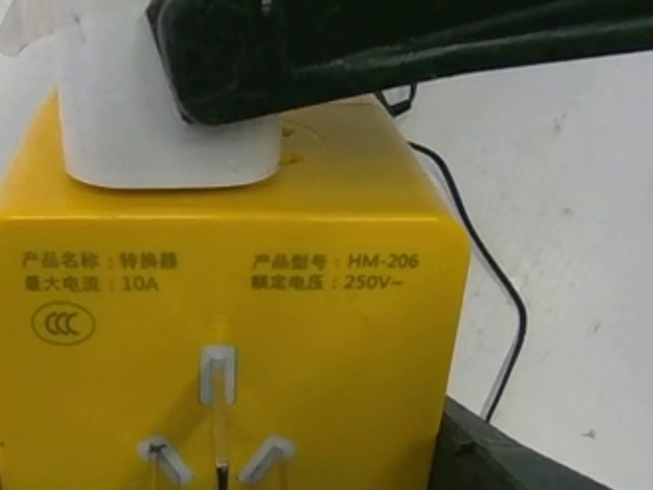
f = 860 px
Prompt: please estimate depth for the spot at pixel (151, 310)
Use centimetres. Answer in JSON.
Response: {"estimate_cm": 9.7}

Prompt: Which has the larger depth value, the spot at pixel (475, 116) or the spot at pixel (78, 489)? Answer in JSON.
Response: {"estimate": "spot at pixel (475, 116)"}

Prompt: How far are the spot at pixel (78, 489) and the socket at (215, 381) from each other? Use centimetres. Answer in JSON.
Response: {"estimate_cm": 2.5}

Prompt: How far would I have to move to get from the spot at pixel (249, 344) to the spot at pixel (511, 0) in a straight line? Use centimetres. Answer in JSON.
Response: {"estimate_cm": 4.6}

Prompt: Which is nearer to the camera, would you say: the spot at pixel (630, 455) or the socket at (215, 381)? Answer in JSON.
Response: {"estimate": "socket at (215, 381)"}

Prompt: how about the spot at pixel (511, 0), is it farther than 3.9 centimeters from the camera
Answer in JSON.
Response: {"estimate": true}

